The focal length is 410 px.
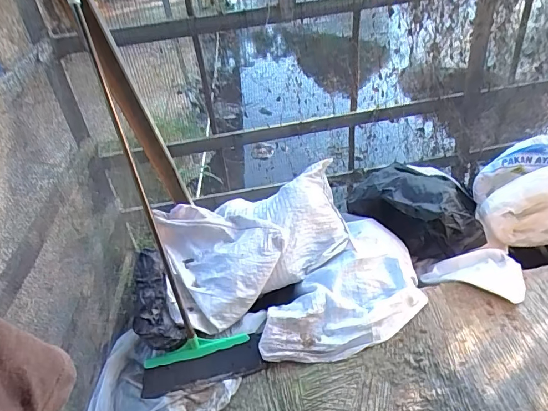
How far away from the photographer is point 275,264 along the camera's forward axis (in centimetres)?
146.2

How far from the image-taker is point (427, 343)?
1315 millimetres

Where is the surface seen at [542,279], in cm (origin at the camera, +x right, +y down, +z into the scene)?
(94.4, 25.8, 145.1)

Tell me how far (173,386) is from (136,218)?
1.18 metres

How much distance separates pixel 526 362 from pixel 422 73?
143.0 cm

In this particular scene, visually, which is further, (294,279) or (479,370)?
(294,279)

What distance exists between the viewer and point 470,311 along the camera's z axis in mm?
1384

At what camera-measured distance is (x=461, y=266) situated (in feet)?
5.19

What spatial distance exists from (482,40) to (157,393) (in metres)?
2.11

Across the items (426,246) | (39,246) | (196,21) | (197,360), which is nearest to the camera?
(39,246)

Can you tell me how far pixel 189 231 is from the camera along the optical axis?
156.3cm

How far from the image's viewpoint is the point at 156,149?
159.4 centimetres

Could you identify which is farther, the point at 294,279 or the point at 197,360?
the point at 294,279

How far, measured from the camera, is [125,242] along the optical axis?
239.7cm

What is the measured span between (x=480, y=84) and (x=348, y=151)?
2.504 feet

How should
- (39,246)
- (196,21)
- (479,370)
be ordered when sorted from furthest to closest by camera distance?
(196,21) → (479,370) → (39,246)

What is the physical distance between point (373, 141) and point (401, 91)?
300 millimetres

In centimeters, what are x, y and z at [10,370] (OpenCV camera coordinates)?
(-19.8, 12.4, 31.0)

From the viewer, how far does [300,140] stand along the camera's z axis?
2160 mm

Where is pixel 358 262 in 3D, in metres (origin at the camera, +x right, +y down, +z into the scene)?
(0.293, 0.200, 1.440)

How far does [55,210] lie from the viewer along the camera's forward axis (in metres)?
0.91

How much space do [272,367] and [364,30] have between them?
4.571ft

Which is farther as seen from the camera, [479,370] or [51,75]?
[51,75]
